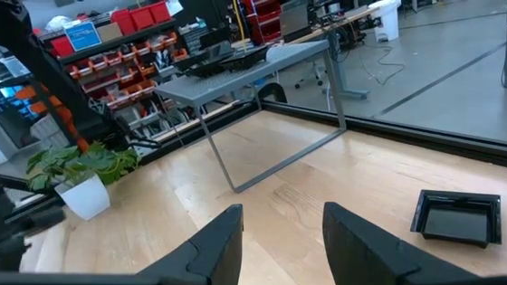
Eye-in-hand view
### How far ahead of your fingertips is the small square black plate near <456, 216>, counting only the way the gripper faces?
0.138 m

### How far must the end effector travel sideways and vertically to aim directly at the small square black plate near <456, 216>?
right by 0.177 m; down by 0.083 m

